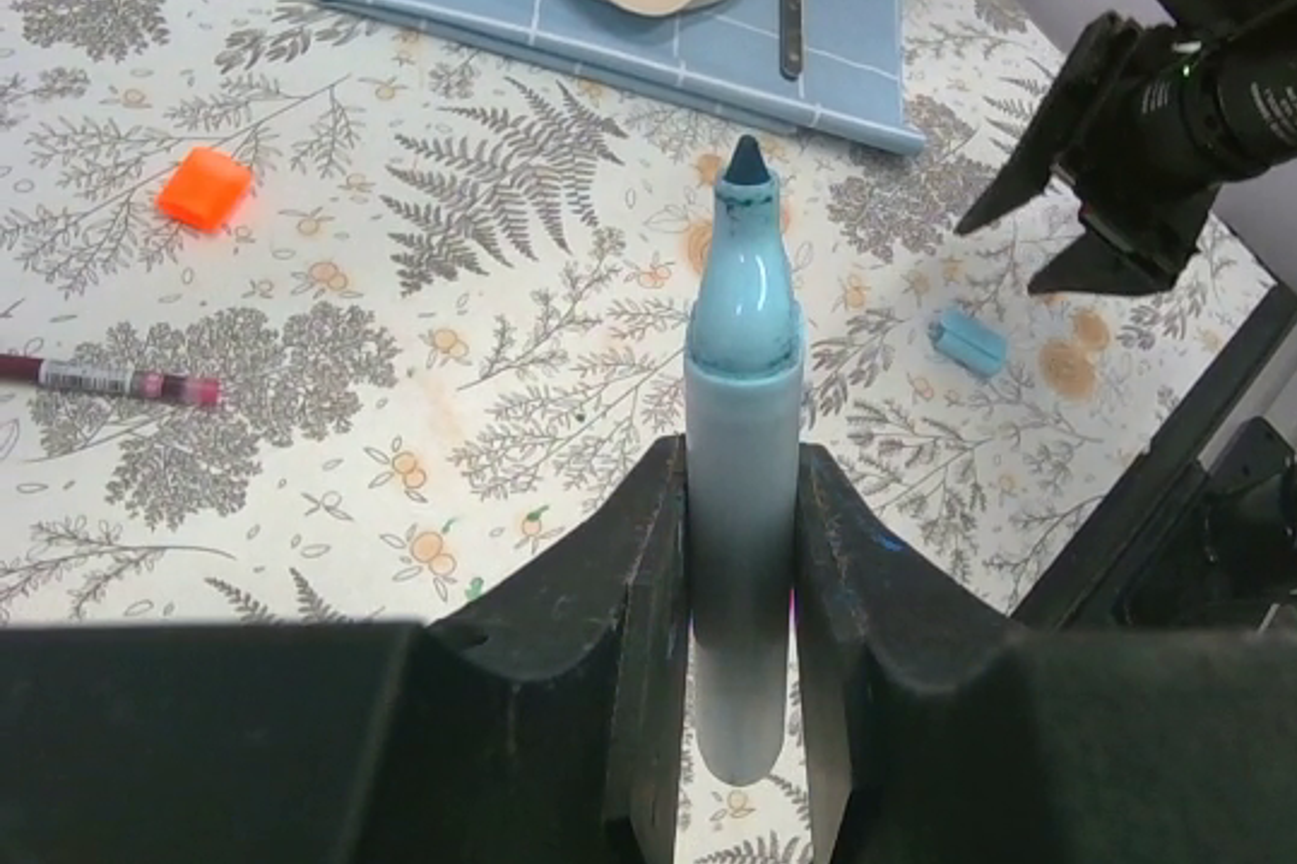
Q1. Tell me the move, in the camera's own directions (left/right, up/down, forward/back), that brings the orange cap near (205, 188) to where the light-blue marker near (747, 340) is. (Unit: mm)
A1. right: 231 millimeters, then down: 67 millimeters, then back: 291 millimeters

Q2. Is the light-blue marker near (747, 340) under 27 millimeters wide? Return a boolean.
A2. true

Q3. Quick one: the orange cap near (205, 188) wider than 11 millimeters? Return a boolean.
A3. true

